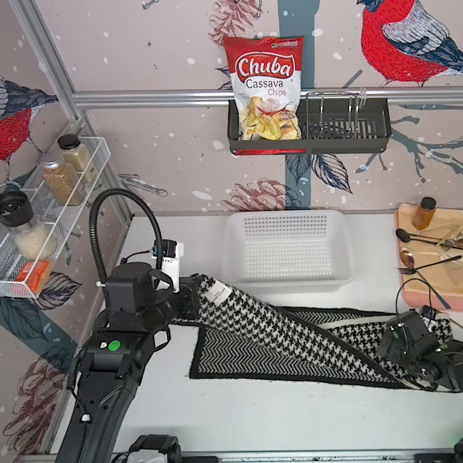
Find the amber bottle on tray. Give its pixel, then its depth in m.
(422, 216), 1.146 m
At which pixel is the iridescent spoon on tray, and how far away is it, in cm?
(461, 241), 113.3 cm
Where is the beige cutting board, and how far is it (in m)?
(451, 255), 1.113 m
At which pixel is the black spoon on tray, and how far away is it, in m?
(402, 235), 1.150 m
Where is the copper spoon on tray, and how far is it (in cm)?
(406, 257), 108.1 cm
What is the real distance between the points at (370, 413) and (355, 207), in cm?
67.4
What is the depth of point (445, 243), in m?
1.130
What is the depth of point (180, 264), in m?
0.659
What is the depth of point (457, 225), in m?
1.184
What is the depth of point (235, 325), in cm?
83.2
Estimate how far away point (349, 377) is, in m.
0.871
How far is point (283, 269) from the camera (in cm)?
107.9
